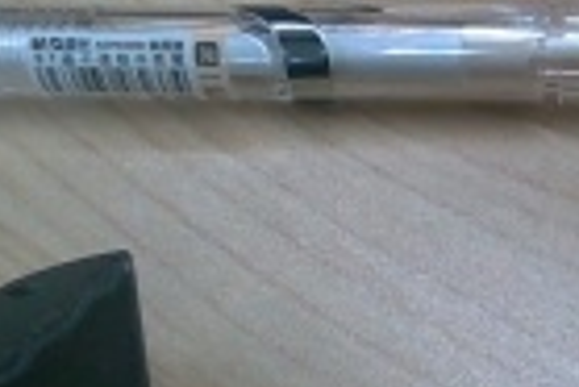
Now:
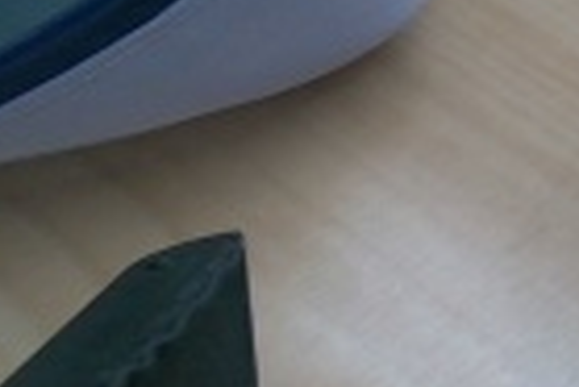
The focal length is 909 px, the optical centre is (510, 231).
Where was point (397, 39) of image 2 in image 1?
out of view
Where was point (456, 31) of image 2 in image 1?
out of view
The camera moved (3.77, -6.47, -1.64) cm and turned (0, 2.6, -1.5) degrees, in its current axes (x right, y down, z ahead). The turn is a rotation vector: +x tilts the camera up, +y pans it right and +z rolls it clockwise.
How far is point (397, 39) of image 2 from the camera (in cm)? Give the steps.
In image 1: out of view, so can't triangulate
Estimated depth ≈ 17.6 cm
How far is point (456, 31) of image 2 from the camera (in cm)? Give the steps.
In image 1: out of view, so can't triangulate
Estimated depth ≈ 17.8 cm
